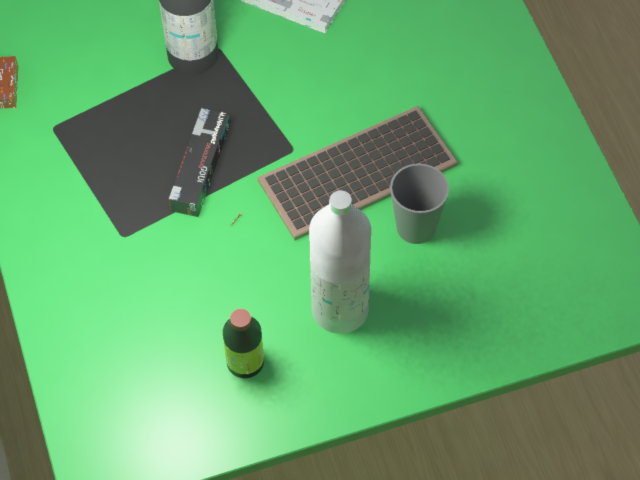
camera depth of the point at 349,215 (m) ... 2.12
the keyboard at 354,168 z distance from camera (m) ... 2.48
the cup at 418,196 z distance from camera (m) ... 2.42
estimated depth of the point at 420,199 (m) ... 2.43
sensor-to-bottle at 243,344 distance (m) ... 2.22
